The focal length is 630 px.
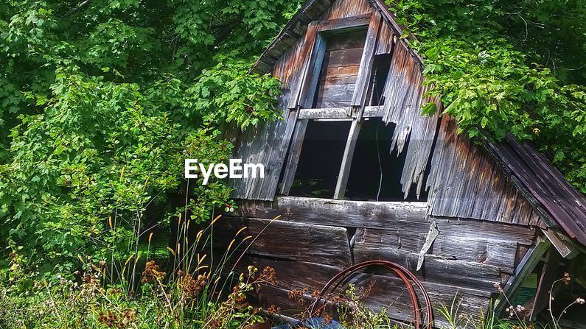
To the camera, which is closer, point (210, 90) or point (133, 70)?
point (210, 90)

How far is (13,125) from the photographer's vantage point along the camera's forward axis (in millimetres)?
9477

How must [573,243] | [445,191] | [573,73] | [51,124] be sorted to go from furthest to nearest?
[573,73]
[51,124]
[445,191]
[573,243]

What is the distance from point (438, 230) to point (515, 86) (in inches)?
64.8

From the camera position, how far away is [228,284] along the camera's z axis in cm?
952

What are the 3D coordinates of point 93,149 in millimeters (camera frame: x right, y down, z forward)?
(-2393, -185, 7637)

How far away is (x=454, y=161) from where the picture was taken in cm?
652

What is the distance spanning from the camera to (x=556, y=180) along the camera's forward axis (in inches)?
246

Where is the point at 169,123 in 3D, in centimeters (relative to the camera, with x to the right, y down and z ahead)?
(-170, -57, 880)

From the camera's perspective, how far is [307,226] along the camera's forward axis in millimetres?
7814

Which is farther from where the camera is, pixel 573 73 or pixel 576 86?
pixel 573 73

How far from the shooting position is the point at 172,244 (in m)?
9.26

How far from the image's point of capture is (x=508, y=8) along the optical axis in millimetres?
8729

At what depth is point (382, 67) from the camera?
796 cm

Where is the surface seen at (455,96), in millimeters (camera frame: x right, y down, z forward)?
(1587, -660, 6118)

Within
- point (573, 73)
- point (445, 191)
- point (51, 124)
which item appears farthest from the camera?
point (573, 73)

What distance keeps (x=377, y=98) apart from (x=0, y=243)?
636 cm

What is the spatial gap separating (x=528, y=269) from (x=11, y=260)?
228 inches

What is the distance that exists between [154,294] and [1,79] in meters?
6.09

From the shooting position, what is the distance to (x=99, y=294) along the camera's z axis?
181 inches

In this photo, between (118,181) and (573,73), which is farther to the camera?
(573,73)

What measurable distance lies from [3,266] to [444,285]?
5.85 metres

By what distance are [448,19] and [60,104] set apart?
16.2 ft
